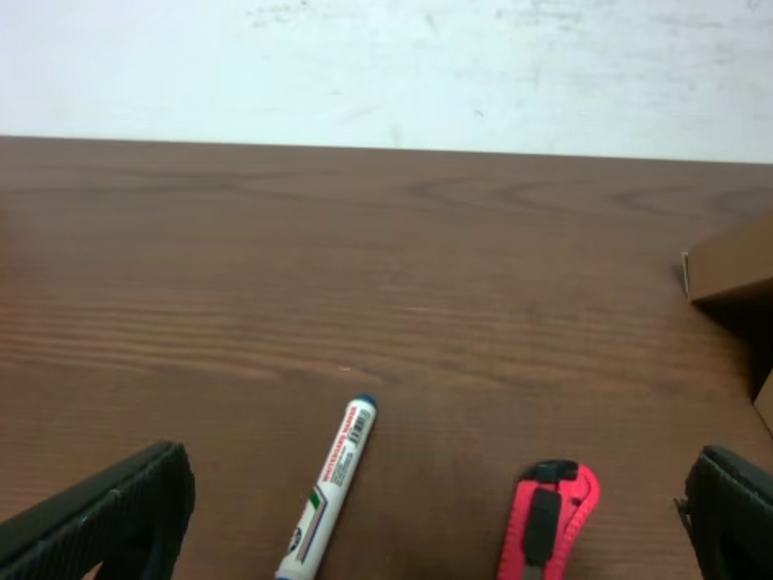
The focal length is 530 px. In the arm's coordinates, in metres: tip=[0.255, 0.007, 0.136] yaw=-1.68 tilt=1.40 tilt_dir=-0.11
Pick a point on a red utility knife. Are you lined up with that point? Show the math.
Red utility knife: pixel (556, 495)
Going straight down, the gripper lands: below the image
Error right in the image ≈ 0.060 m
Error up in the image ≈ 0.084 m
Image right, in the arm's axes = (cos(yaw), sin(yaw)) = (cos(-1.68), sin(-1.68)) = (-0.109, -0.994)
Image up, in the arm's axes = (-sin(yaw), cos(yaw)) = (0.994, -0.109)
Move = error right · image right + error up · image up = 0.060 · (-0.109, -0.994) + 0.084 · (0.994, -0.109) = (0.077, -0.069) m
Goal = tip + move = (0.255, 0.007) + (0.077, -0.069) = (0.332, -0.062) m
Distance to move = √(0.077² + (-0.069)²) = 0.103 m
Lined up (within 0.02 m)? 0.103 ≥ 0.02, so no
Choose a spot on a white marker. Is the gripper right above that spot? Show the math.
White marker: pixel (362, 413)
Going straight down, the gripper lands: below the image
Error right in the image ≈ -0.033 m
Error up in the image ≈ 0.127 m
Image right, in the arm's axes = (cos(yaw), sin(yaw)) = (cos(-1.68), sin(-1.68)) = (-0.109, -0.994)
Image up, in the arm's axes = (-sin(yaw), cos(yaw)) = (0.994, -0.109)
Move = error right · image right + error up · image up = -0.033 · (-0.109, -0.994) + 0.127 · (0.994, -0.109) = (0.130, 0.019) m
Goal = tip + move = (0.255, 0.007) + (0.130, 0.019) = (0.385, 0.026) m
Distance to move = √(0.130² + 0.019²) = 0.131 m
Lined up (within 0.02 m)? 0.131 ≥ 0.02, so no
